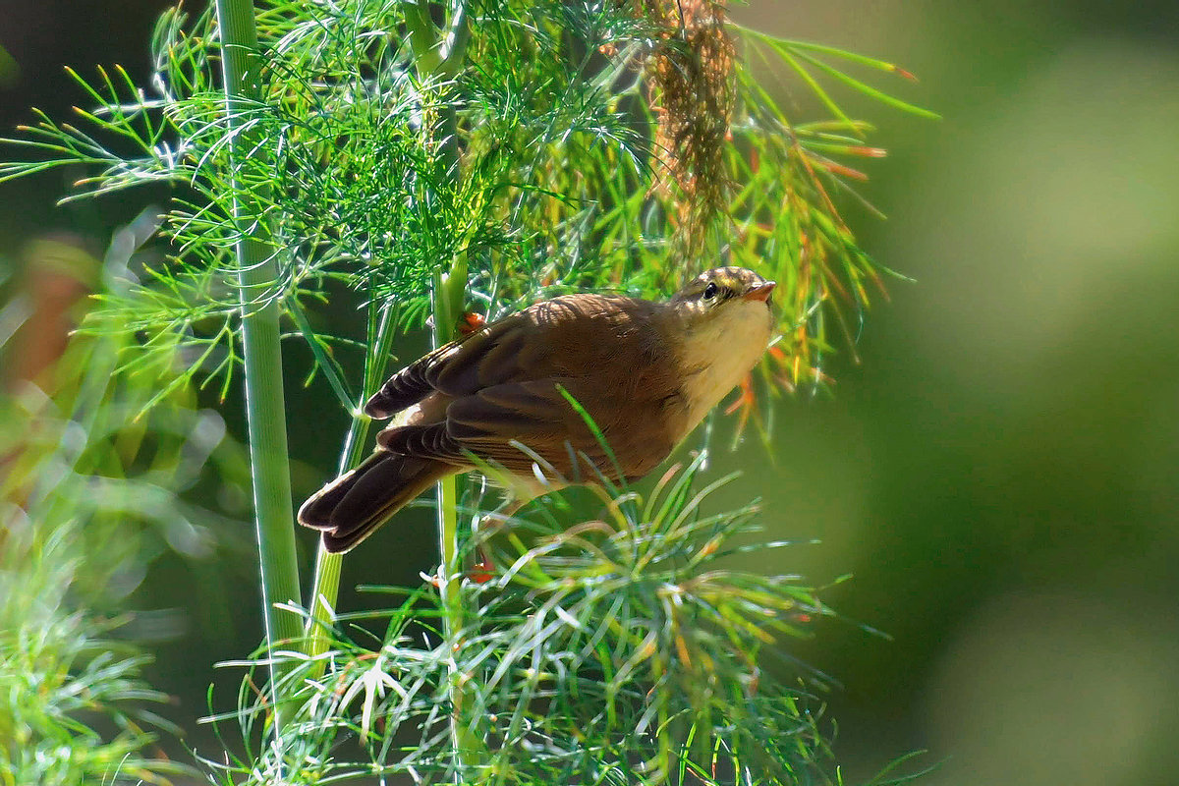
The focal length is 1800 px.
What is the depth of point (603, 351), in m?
0.407
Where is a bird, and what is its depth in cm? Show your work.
Location: (553, 397)
Edges: (299, 514), (772, 312)
Size in pixels = √((772 − 299)² + (514 − 312)²) = 514 px
Physical size ≈ 11.3 cm
Depth = focal length × physical size / size in pixels = 1800 × 11.3 / 514 = 39.6 cm
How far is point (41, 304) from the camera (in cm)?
46.2
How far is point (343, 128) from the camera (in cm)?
35.0
